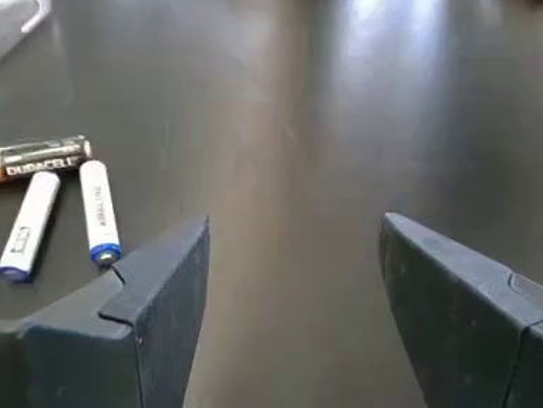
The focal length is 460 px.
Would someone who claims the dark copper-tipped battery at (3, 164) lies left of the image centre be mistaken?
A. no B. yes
A

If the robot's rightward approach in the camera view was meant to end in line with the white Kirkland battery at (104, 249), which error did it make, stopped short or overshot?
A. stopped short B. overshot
B

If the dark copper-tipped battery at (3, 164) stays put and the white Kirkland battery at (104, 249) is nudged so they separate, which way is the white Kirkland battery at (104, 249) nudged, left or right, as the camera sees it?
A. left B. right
B

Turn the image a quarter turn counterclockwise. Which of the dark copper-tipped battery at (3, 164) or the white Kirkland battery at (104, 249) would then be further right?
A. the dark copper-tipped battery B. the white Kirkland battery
B

